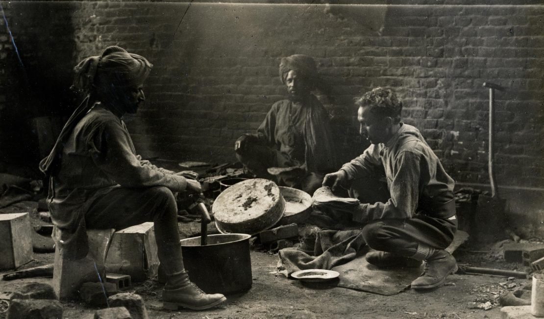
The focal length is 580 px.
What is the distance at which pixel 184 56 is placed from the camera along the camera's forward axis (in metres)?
8.72

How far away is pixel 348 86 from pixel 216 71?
6.72 feet

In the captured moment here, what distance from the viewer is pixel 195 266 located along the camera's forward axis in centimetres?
445

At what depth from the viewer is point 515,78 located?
6.68 meters

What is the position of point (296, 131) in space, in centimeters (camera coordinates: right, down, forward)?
(32, -36, 756)

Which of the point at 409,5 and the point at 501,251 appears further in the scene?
the point at 409,5

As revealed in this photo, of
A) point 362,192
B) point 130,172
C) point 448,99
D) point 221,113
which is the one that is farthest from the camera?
point 221,113

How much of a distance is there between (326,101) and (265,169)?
1.24 m

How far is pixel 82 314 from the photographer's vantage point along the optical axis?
418 centimetres

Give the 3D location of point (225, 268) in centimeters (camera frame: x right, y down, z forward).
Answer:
(-36, 83, 446)

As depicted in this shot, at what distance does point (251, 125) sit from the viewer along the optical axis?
848 cm

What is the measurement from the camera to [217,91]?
864 cm

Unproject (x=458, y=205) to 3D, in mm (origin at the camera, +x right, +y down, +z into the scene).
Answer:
(2064, 511, 6410)

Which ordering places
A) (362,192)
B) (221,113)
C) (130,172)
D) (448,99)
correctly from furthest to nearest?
1. (221,113)
2. (448,99)
3. (362,192)
4. (130,172)

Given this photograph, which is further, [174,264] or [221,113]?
[221,113]

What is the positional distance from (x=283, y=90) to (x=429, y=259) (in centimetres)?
402

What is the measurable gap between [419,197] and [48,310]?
2.86 m

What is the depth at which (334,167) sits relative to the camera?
7531 mm

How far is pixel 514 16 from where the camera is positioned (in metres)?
6.62

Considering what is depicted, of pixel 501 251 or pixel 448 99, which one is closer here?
pixel 501 251

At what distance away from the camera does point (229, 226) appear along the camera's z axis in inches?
213

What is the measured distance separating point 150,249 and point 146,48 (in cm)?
469

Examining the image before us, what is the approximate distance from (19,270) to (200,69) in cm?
430
